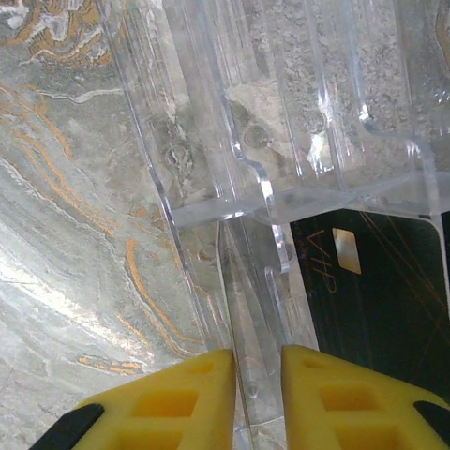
**What translation of the gripper, in its own frame, lands the fingertips on the credit cards at (376, 300), in m?**
right 0.029, up 0.016, forward 0.005

